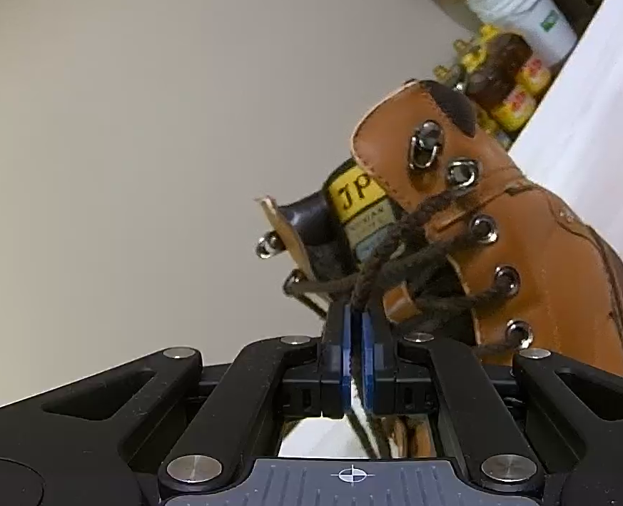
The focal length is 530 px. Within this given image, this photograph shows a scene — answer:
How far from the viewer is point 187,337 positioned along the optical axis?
1.784 metres

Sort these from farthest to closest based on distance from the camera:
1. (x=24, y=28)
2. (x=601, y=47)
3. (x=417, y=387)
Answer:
1. (x=24, y=28)
2. (x=601, y=47)
3. (x=417, y=387)

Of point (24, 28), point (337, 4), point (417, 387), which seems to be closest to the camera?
point (417, 387)

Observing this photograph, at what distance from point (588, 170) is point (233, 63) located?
1.562m

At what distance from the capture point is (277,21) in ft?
5.731

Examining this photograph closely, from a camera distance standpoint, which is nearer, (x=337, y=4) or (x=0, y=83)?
(x=0, y=83)

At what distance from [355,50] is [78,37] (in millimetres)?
984

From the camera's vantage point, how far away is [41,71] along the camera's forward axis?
59.53 inches

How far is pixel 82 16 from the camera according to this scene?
152.9 centimetres

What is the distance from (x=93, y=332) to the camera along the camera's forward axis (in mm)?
1679

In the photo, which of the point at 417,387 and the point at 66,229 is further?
the point at 66,229

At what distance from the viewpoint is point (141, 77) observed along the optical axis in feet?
5.332

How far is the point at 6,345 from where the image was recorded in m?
1.586

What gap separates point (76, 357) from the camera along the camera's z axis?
1670 millimetres

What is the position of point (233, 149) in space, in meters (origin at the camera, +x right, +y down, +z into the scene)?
(-0.263, -0.340, 1.753)

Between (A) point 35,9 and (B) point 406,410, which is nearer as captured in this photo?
(B) point 406,410

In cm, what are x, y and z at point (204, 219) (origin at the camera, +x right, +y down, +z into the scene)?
(-35.4, -10.6, 175.4)

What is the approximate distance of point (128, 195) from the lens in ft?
5.452

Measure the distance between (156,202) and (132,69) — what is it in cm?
44.2

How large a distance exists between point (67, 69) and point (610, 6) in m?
1.591

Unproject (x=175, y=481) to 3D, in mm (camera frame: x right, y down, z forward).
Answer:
(-17, 29, 61)

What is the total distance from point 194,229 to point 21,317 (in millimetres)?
672

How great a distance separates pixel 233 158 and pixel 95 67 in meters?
0.556
